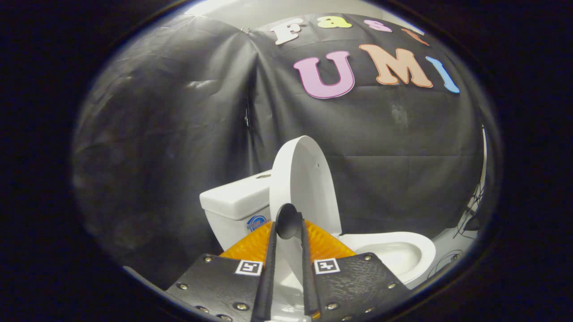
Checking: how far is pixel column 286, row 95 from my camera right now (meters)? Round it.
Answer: 0.71 meters
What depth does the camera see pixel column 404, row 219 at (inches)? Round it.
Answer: 21 inches
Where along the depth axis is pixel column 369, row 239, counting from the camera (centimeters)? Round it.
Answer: 42 centimeters
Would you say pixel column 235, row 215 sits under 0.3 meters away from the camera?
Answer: yep
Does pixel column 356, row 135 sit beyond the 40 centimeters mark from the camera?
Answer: yep
